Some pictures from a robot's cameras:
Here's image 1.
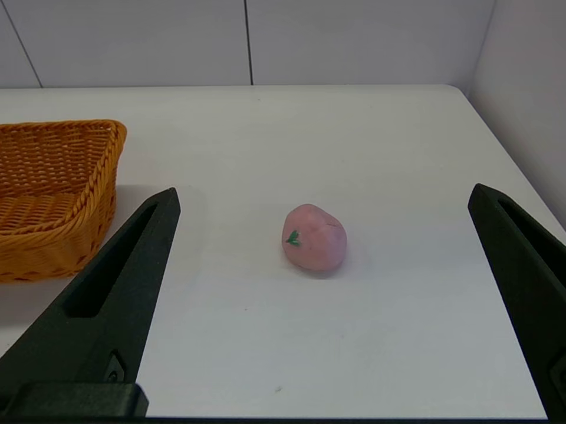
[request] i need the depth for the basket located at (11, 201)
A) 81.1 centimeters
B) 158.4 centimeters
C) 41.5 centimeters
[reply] C
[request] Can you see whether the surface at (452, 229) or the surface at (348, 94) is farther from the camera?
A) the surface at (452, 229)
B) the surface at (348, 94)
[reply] B
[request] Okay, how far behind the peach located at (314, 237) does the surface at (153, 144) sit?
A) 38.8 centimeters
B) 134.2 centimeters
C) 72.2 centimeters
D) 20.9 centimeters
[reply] D
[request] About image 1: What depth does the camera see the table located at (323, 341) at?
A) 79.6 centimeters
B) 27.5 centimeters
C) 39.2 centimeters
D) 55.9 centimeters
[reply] B
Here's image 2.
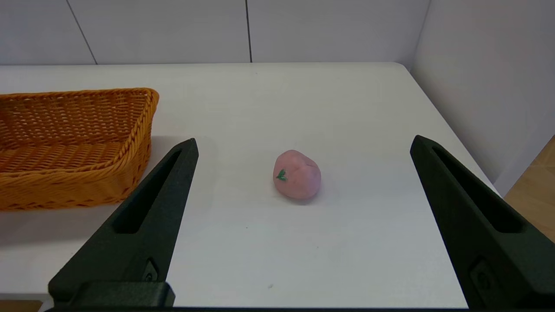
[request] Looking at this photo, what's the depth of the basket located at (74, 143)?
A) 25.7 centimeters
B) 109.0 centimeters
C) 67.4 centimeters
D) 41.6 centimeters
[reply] D
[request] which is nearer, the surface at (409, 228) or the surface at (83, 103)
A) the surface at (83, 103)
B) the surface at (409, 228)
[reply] B
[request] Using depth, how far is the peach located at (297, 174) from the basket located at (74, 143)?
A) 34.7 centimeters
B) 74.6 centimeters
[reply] A
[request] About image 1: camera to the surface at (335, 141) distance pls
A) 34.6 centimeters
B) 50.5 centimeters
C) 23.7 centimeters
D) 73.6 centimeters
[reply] B
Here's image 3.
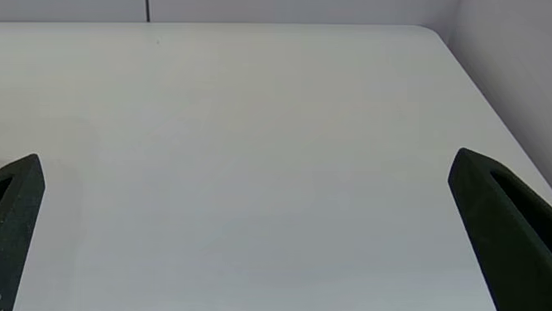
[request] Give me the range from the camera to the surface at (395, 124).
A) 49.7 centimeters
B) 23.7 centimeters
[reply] A
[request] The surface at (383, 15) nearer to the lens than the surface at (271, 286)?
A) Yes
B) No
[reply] B
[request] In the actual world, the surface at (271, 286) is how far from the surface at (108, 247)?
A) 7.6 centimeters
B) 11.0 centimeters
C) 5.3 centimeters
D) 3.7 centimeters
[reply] B
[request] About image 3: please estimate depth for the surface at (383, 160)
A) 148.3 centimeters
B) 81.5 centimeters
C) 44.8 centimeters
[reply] C
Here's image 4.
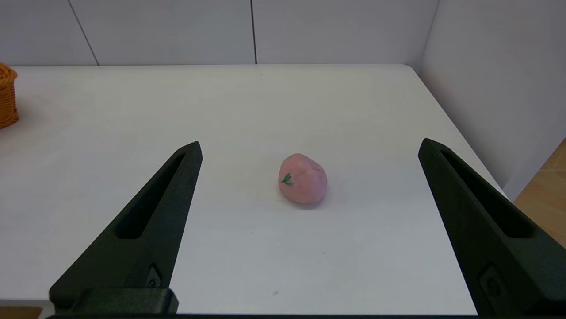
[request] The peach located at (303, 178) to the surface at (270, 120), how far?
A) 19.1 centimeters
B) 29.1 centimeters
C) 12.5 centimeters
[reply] A
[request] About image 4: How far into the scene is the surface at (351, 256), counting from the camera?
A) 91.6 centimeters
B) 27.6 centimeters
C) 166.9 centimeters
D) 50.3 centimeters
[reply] B
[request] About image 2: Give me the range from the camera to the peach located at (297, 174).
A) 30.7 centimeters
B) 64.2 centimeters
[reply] A
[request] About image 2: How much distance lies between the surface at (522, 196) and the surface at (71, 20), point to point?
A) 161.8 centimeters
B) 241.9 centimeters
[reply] A
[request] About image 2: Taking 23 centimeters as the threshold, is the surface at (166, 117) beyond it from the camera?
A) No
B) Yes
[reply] B
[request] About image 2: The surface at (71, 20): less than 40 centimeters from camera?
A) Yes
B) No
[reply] B
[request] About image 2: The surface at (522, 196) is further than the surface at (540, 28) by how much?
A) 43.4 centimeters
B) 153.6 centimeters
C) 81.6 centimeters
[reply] C
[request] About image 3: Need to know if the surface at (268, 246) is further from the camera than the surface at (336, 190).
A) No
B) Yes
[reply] A
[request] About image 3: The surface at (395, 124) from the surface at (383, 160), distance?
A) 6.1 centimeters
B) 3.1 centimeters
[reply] A
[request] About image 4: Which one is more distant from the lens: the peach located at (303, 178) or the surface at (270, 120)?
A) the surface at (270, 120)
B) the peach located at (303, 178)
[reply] A
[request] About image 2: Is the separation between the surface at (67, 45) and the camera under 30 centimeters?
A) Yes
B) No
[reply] B
